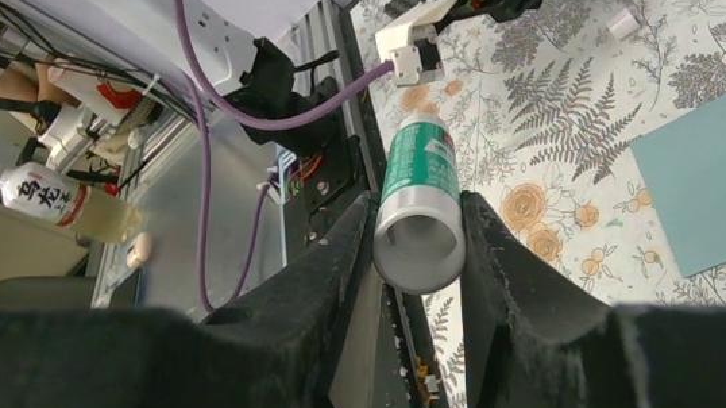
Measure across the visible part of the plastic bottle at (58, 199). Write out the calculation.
True size ≈ 7.3 cm
Endpoints: (49, 222), (67, 177)
Size in pixels = sqrt((67 - 49)^2 + (222 - 177)^2) = 48 px
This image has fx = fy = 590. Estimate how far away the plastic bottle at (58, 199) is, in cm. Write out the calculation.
Distance = focal length * true size / size in pixels = 590 * 7.3 / 48 = 89.7 cm
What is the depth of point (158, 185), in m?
0.990
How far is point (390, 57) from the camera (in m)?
0.410
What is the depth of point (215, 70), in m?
0.564
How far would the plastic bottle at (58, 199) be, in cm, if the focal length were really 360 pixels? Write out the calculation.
Distance = focal length * true size / size in pixels = 360 * 7.3 / 48 = 54.8 cm
